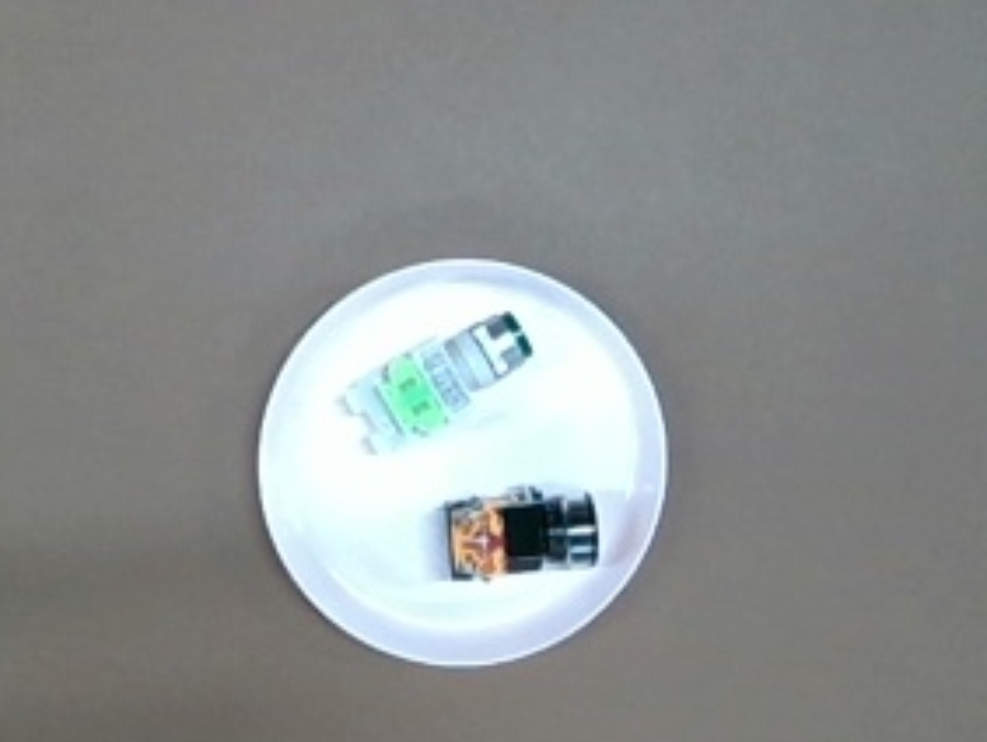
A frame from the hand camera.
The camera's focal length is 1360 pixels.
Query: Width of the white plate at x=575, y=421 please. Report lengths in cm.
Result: 18.2 centimetres.
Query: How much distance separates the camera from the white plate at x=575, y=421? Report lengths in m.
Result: 0.620 metres.
